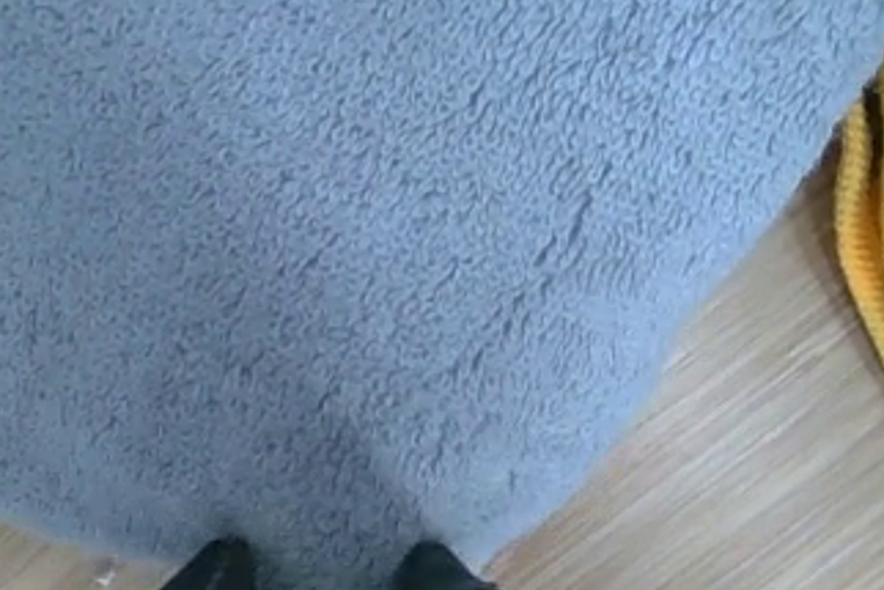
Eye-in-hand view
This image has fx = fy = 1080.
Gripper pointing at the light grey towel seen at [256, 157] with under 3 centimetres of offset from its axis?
No
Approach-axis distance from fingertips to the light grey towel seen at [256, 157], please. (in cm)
2.9 centimetres
